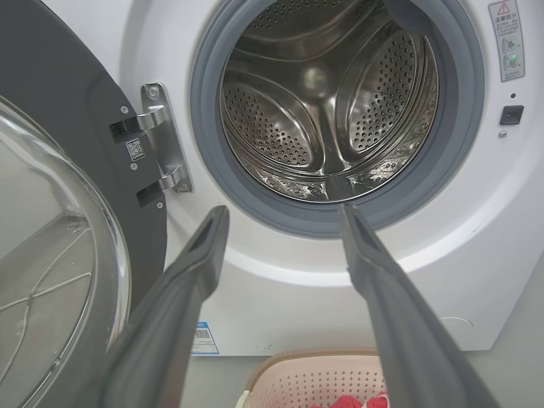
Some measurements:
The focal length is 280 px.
**Question:** Is the camera closer to pixel (x=216, y=29) than to pixel (x=258, y=127)?
**Answer:** Yep

**Question:** Please determine how far apart pixel (x=180, y=110) and pixel (x=209, y=63) are.
**Answer:** 0.067 m

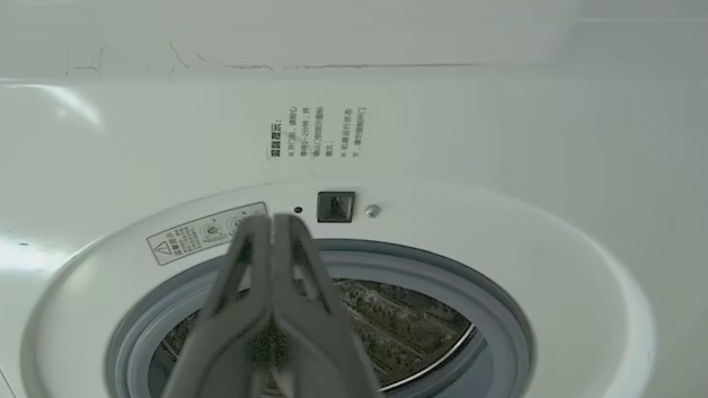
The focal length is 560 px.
**Question:** Is the camera closer to pixel (x=93, y=297) than to pixel (x=613, y=378)?
**Answer:** Yep

**Question:** Please determine how far apart pixel (x=93, y=297) and pixel (x=308, y=170) are.
**Answer:** 0.190 m

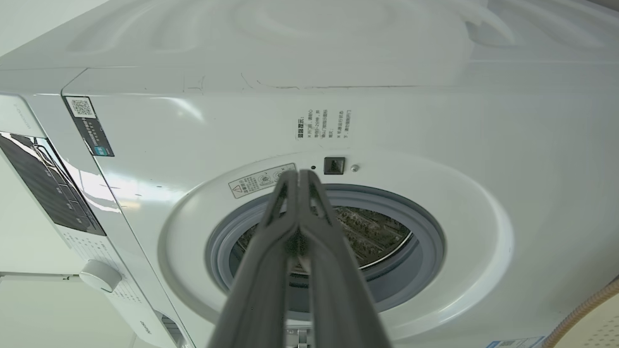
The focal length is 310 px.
**Question:** Is the camera closer to pixel (x=592, y=100) than to pixel (x=229, y=2)?
**Answer:** Yep

**Question:** Please determine how far apart pixel (x=612, y=319) and pixel (x=592, y=100) are.
**Answer:** 0.336 m

